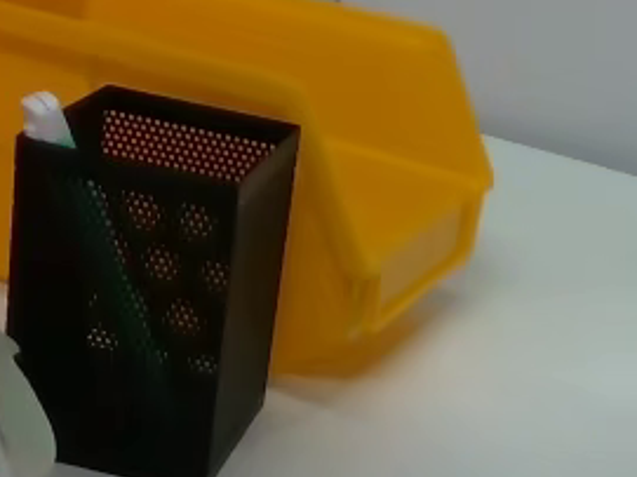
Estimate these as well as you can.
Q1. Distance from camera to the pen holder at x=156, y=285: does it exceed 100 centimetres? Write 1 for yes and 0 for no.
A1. 0

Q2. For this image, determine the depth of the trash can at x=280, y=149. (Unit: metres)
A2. 0.469 metres

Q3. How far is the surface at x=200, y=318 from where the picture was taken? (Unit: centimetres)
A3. 45.2 centimetres

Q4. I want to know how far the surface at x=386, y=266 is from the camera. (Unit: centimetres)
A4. 53.5 centimetres

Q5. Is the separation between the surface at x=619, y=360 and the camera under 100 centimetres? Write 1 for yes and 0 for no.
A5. 1

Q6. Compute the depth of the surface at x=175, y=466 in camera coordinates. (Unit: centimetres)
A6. 47.1 centimetres

